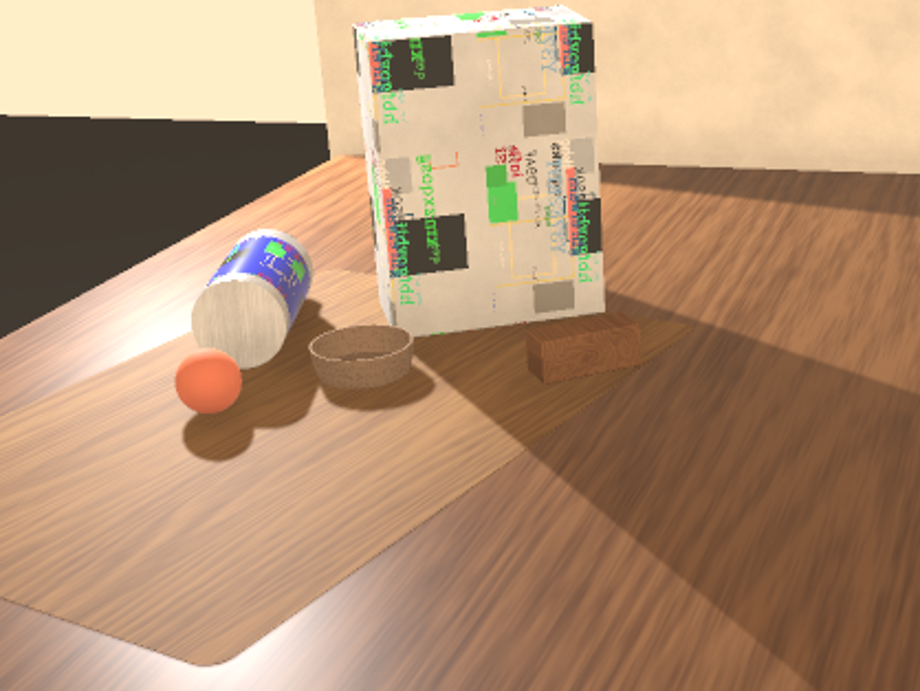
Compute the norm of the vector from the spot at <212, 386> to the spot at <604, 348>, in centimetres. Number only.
26.0
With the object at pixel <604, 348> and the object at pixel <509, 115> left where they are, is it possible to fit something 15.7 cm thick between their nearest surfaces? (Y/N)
N.
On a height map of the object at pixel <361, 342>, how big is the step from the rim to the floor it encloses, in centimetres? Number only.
1.9
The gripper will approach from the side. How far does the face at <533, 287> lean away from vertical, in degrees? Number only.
0
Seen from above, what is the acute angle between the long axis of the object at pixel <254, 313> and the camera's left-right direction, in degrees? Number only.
86
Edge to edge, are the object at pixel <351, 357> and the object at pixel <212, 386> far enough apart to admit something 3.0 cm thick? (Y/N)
Y.
